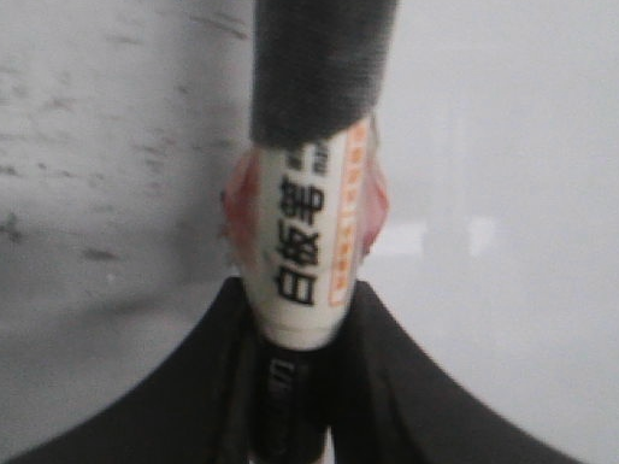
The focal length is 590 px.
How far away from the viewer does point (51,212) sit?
13.5 centimeters.
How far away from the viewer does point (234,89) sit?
12.2 centimeters.
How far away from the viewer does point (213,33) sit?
11.5 centimeters.
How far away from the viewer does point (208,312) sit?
9.8 centimeters.
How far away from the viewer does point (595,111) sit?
14.4 centimeters.
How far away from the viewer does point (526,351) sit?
19.8 centimeters.
